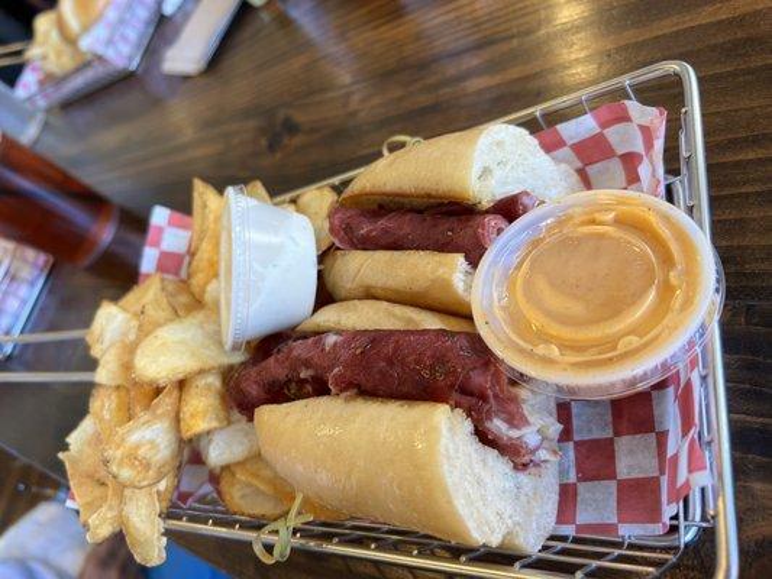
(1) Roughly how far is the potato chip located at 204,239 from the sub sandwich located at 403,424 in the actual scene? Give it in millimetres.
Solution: 152
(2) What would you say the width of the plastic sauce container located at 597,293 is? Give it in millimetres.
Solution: 75
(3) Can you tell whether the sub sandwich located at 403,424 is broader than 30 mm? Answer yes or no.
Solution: yes
